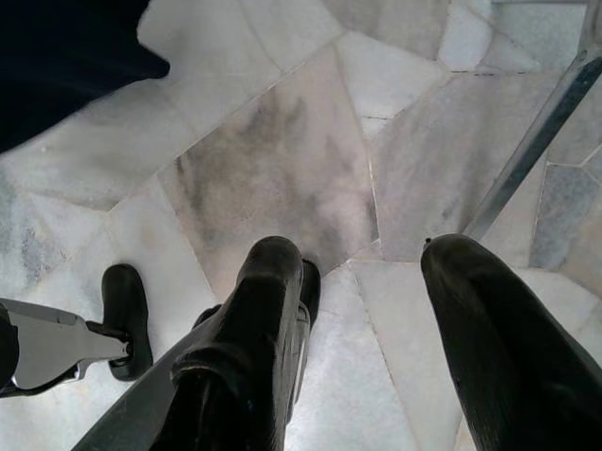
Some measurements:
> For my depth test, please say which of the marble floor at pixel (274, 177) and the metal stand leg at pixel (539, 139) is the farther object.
marble floor
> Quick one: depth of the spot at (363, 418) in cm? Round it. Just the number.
63
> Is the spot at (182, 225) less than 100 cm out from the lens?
yes
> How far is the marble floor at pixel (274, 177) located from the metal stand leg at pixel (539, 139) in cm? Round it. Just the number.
38
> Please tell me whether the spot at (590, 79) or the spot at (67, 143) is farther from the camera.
spot at (67, 143)
